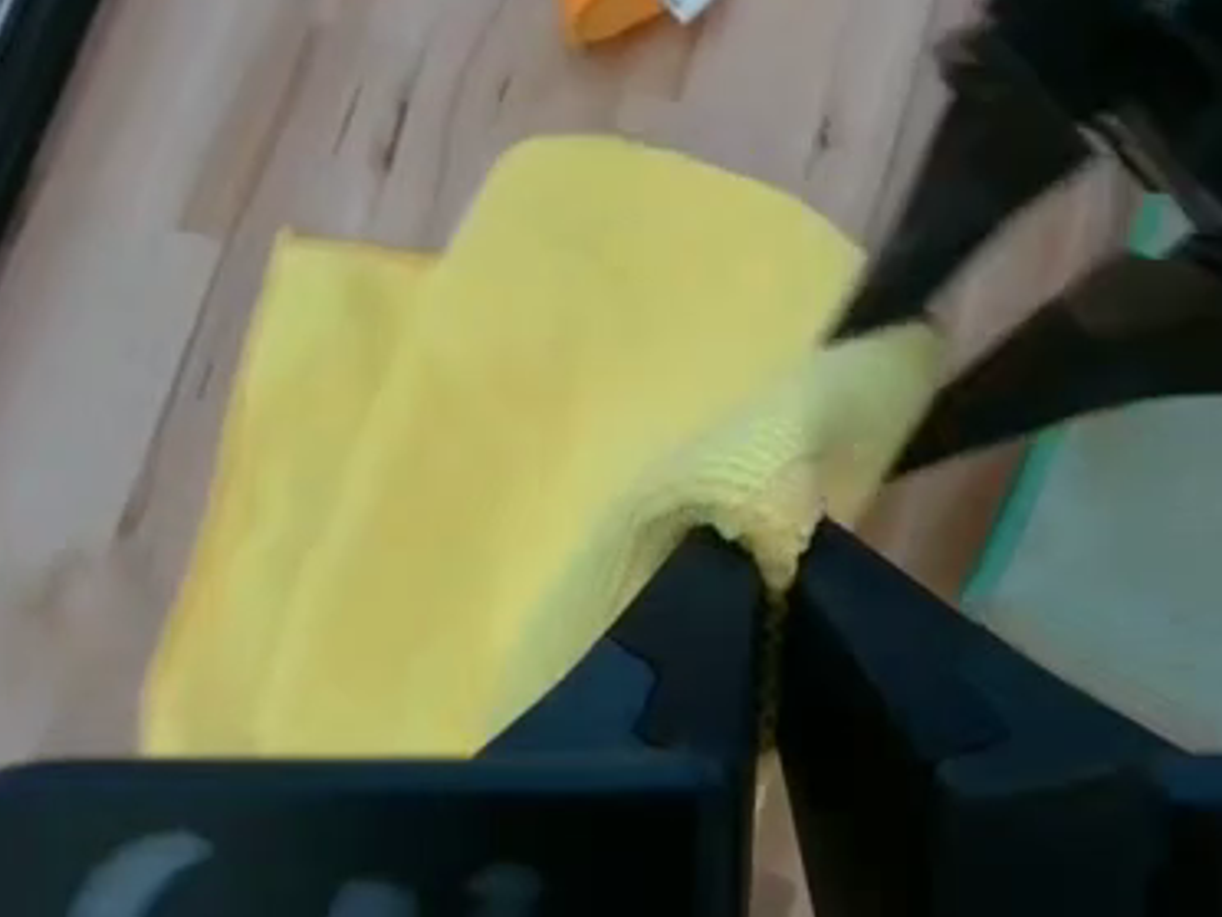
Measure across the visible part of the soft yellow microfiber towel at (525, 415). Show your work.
True size ≈ 25.5 cm
Edge pixels: (179, 601), (845, 244)
Apparent size = √((845 - 179)² + (601 - 244)²) = 756 px
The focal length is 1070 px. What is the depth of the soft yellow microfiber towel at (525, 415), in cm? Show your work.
Depth = focal length · true size / apparent size = 1070 · 25.5 / 756 = 36.1 cm
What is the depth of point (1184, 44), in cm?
17.6
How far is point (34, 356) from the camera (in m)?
0.401
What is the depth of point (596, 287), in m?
0.350
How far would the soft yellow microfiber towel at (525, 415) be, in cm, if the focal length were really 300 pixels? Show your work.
Depth = focal length · true size / apparent size = 300 · 25.5 / 756 = 10.1 cm
